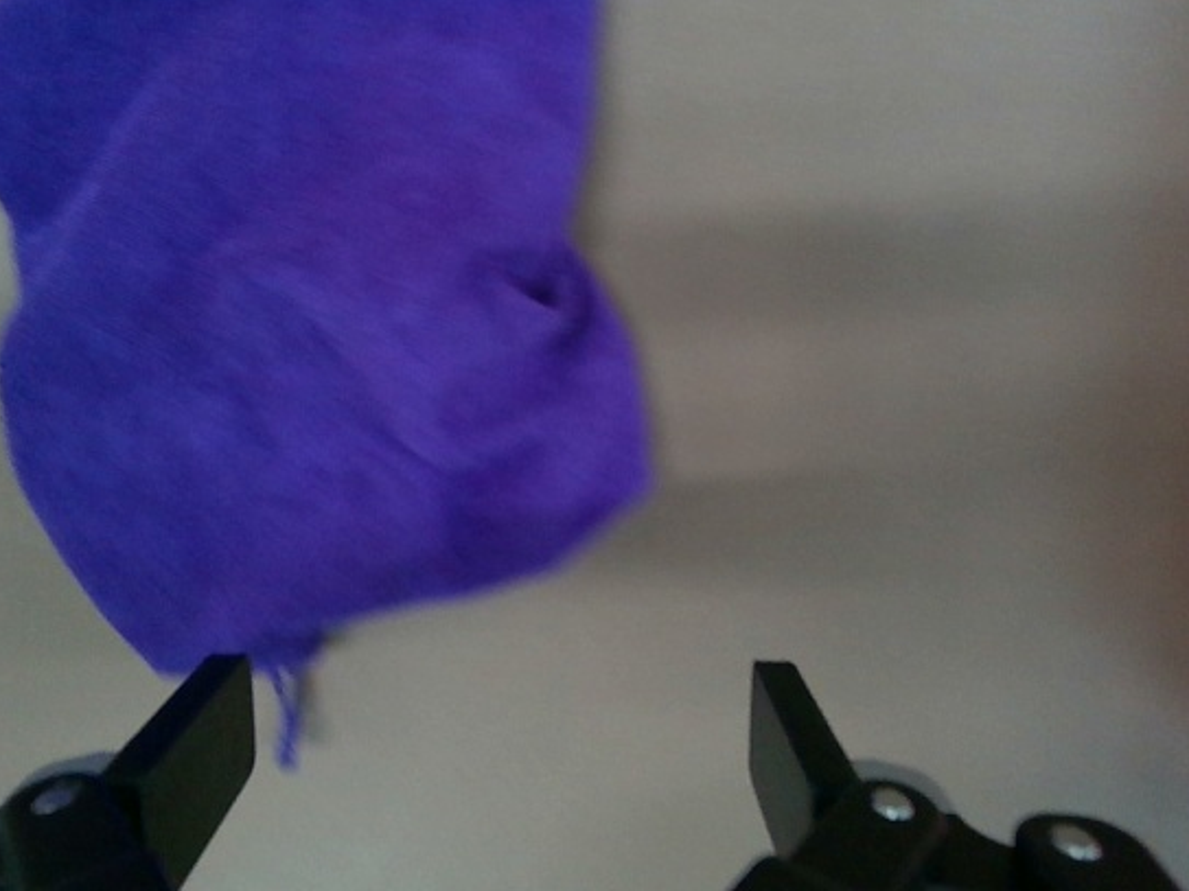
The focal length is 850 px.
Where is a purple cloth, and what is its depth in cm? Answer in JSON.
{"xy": [320, 386], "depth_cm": 21.1}
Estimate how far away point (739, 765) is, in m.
0.281
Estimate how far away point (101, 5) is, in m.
0.204
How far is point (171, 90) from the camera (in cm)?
20.7
